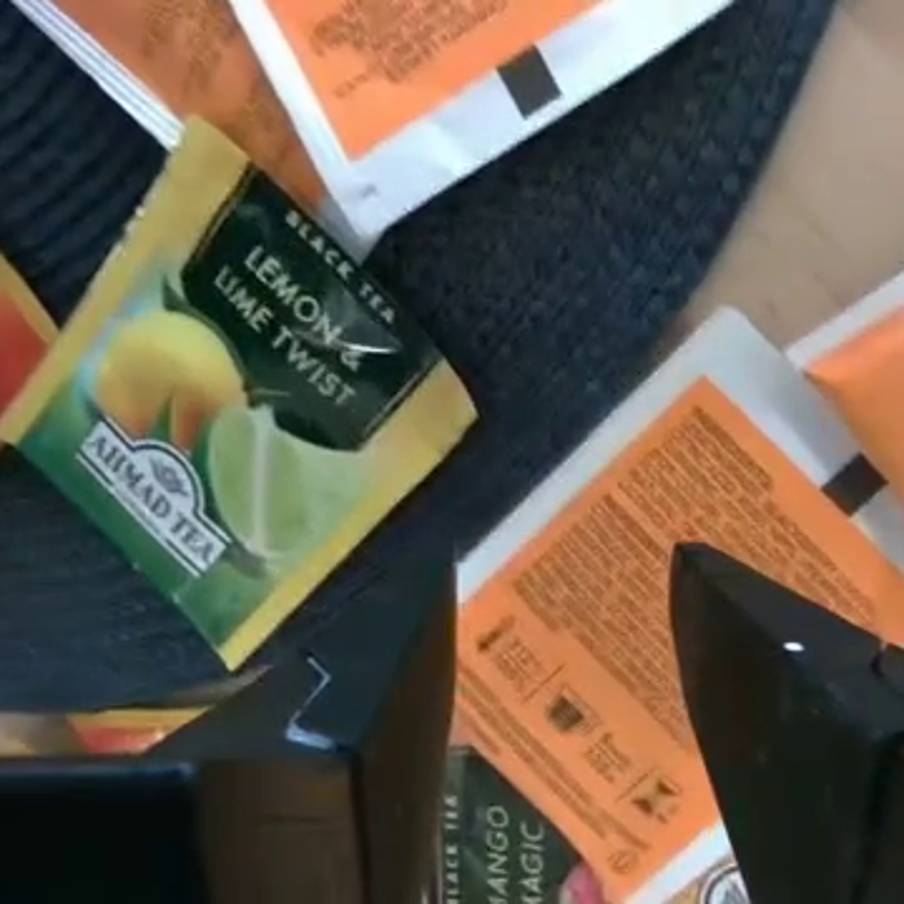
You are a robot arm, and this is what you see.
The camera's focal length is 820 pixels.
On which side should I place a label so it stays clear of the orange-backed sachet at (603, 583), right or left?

left

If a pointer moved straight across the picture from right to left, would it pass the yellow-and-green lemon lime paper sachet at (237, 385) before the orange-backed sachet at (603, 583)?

no

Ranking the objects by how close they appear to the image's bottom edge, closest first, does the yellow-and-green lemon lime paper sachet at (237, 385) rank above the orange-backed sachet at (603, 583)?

no

